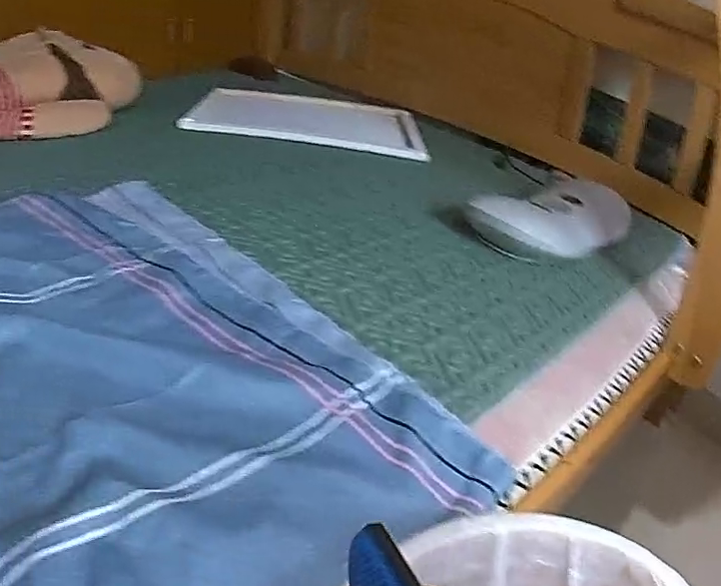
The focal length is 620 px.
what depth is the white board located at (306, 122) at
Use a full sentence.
Relative to the camera, the white board located at (306, 122) sits at a depth of 4.3 ft.
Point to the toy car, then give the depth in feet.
I can't see the toy car here.
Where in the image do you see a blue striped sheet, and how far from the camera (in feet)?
(96, 376), 1.5 ft
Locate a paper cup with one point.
I don't see any paper cup in this image.
